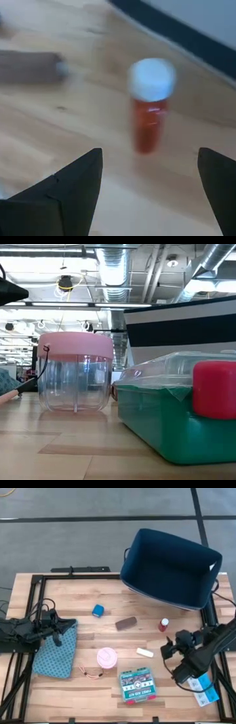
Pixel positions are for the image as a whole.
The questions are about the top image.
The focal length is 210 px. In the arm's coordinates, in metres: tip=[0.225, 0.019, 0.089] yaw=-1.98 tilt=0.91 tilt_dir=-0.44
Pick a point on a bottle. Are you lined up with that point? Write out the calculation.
Bottle: at (147, 103)
Going straight down, the gripper lands at: (135, 200)
Gap right in the image ≈ 0.004 m
Gap up in the image ≈ 0.055 m
Image right, in the arm's axes = (cos(yaw), sin(yaw)) = (cos(-1.98), sin(-1.98)) = (-0.398, -0.917)
Image up, in the arm's axes = (-sin(yaw), cos(yaw)) = (0.917, -0.398)
Move = gap right × image right + gap up × image up = 0.004 × (-0.398, -0.917) + 0.055 × (0.917, -0.398) = (0.049, -0.026) m
New position = tip + move = (0.225, 0.019) + (0.049, -0.026) = (0.274, -0.007) m
Distance to move = √(0.049² + (-0.026)²) = 0.055 m
Lined up (within 0.02 m)? 0.055 ≥ 0.02, so no
